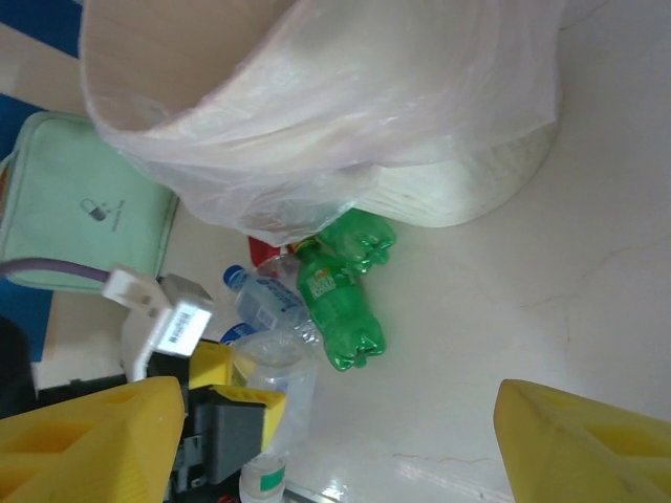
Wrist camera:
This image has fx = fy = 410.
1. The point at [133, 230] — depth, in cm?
Looks like 66.9 centimeters.
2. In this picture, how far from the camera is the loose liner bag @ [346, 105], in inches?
It's about 6.8 inches away.
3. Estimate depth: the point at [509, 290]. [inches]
About 14.3 inches from the camera.
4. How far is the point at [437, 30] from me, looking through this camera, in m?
Maybe 0.152 meters.
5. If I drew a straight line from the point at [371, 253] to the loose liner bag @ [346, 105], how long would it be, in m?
roughly 0.254 meters
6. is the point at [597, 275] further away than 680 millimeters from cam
no
